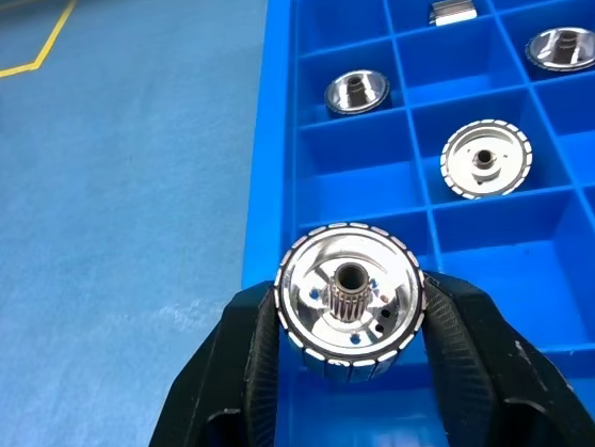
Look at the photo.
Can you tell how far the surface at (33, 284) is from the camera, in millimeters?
245 millimeters
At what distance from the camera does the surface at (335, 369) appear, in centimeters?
9.6 centimeters
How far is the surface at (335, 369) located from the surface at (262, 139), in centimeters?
10.6 centimeters
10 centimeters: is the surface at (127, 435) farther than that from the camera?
yes
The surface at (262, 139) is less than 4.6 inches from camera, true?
no
